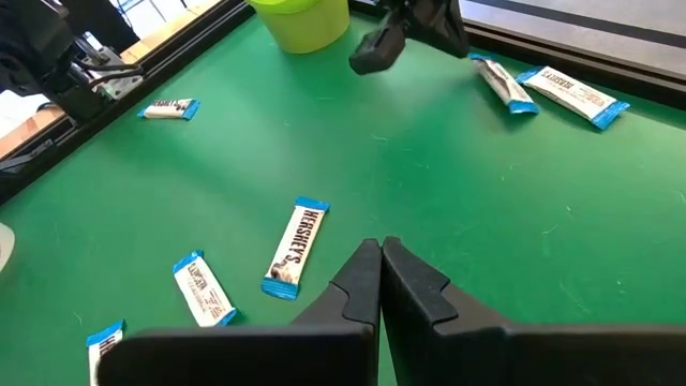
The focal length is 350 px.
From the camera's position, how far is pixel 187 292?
31.0 centimetres

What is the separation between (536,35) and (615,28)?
1.616m

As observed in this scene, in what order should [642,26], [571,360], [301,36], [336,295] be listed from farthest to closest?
[642,26] → [301,36] → [336,295] → [571,360]

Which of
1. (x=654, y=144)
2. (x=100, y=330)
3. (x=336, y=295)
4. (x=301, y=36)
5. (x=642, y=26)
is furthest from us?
(x=642, y=26)

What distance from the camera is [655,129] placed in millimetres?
290

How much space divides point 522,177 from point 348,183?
15.5cm

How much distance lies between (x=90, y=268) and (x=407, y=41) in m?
0.447

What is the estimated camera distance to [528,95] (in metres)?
0.343

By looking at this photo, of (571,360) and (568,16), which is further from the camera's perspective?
(568,16)

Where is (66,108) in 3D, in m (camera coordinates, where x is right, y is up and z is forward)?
(-0.389, 0.115, 0.472)

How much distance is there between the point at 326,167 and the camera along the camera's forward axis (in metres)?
0.358

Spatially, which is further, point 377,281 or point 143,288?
point 143,288

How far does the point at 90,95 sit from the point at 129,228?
23.3 cm

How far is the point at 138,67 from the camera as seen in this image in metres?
0.537

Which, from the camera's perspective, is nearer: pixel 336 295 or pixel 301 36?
pixel 336 295

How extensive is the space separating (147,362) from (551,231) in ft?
0.954

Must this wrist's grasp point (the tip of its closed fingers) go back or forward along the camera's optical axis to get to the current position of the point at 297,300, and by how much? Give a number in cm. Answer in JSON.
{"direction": "forward", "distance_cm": 17.8}

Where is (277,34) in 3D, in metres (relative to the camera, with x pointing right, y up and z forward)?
(-0.098, 0.211, 0.464)

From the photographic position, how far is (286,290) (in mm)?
291

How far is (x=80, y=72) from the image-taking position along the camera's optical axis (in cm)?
47.2

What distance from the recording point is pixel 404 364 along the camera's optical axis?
0.076 metres

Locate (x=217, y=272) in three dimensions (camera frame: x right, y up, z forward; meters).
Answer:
(-0.123, -0.074, 0.321)

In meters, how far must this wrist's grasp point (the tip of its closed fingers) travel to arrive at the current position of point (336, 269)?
0.192

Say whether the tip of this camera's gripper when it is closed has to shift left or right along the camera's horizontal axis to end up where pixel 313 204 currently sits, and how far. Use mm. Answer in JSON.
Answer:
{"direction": "left", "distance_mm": 45}

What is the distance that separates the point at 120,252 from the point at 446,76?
0.400 metres

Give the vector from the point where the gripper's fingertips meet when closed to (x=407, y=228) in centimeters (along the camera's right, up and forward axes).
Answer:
(3.9, -1.2, 18.9)

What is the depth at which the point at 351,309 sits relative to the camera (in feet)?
0.207
